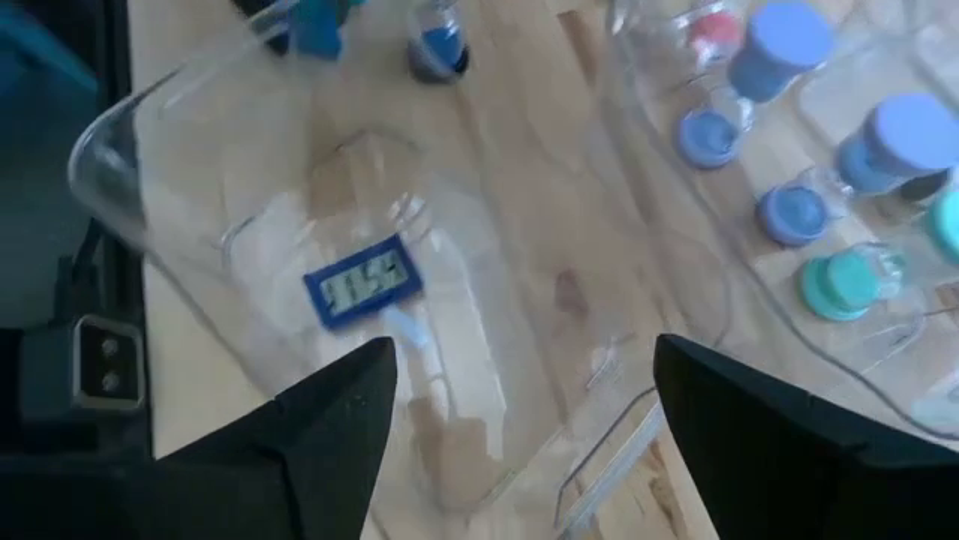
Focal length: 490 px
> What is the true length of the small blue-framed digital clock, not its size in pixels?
Around 6.0 cm.
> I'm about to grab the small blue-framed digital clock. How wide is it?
Around 3.6 cm.
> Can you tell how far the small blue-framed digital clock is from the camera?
Around 28.3 cm.
